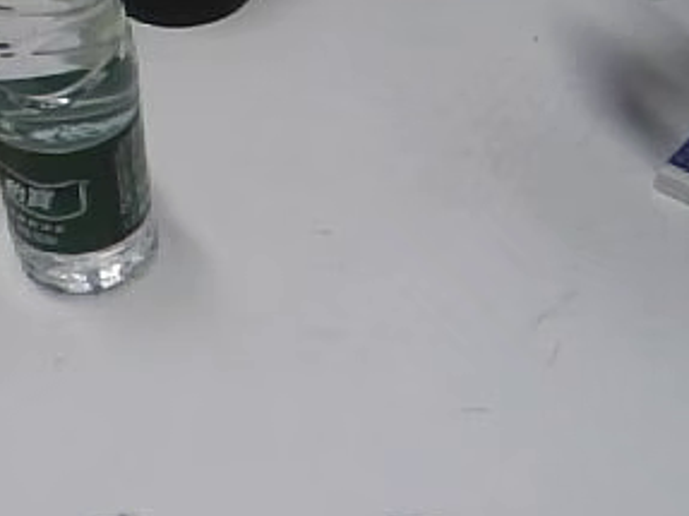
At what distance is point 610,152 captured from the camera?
1.787 feet

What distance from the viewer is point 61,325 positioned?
18.17 inches

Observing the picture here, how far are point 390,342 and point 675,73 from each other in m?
0.221

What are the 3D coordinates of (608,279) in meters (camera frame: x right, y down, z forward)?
(0.106, 0.009, 0.491)

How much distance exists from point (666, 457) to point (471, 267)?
4.29 inches

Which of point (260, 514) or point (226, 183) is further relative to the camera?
point (226, 183)

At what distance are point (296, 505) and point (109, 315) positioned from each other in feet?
0.375

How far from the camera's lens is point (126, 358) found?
45.1cm

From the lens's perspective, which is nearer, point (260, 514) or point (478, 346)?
point (260, 514)

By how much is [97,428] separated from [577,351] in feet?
0.609

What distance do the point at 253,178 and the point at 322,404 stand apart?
0.419 ft

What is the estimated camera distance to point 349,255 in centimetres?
49.4

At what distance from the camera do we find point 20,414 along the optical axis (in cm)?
43.1

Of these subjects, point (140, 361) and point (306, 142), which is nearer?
point (140, 361)

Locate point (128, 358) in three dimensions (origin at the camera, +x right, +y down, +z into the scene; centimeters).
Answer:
(-8.4, 3.9, 45.1)

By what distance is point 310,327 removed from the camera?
467mm

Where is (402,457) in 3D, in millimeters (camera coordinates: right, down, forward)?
(21, 72, 427)

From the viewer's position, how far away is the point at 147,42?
59.2cm

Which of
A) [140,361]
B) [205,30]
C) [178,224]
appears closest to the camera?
[140,361]

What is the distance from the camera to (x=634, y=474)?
1.402 feet

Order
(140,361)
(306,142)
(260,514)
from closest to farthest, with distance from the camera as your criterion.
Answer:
1. (260,514)
2. (140,361)
3. (306,142)

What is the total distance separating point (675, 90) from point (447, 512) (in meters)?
0.262

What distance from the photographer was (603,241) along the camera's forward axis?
1.659ft
